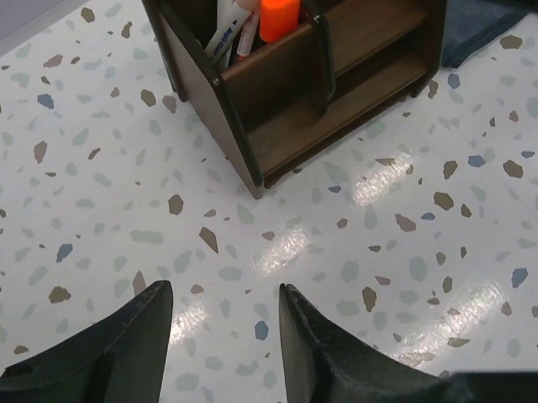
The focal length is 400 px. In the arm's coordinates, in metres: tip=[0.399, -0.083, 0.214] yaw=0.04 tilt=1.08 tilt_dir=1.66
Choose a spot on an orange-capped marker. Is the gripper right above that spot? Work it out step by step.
Orange-capped marker: pixel (282, 0)
Going straight down, the gripper lands at: (253, 307)
Error right in the image ≈ 0.027 m
Error up in the image ≈ 0.171 m
Image right, in the arm's axes = (cos(yaw), sin(yaw)) = (cos(0.04), sin(0.04)) = (0.999, 0.040)
Image up, in the arm's axes = (-sin(yaw), cos(yaw)) = (-0.040, 0.999)
Move = error right · image right + error up · image up = 0.027 · (0.999, 0.040) + 0.171 · (-0.040, 0.999) = (0.020, 0.172) m
Goal = tip + move = (0.399, -0.083) + (0.020, 0.172) = (0.419, 0.089) m
Length of the move = √(0.020² + 0.172²) = 0.173 m
Lined up (within 0.02 m)? 0.173 ≥ 0.02, so no
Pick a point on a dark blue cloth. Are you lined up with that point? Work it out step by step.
Dark blue cloth: pixel (476, 22)
Going straight down, the gripper lands at: (253, 307)
Error right in the image ≈ 0.216 m
Error up in the image ≈ 0.265 m
Image right, in the arm's axes = (cos(yaw), sin(yaw)) = (cos(0.04), sin(0.04)) = (0.999, 0.040)
Image up, in the arm's axes = (-sin(yaw), cos(yaw)) = (-0.040, 0.999)
Move = error right · image right + error up · image up = 0.216 · (0.999, 0.040) + 0.265 · (-0.040, 0.999) = (0.205, 0.273) m
Goal = tip + move = (0.399, -0.083) + (0.205, 0.273) = (0.604, 0.190) m
Length of the move = √(0.205² + 0.273²) = 0.341 m
Lined up (within 0.02 m)? 0.341 ≥ 0.02, so no
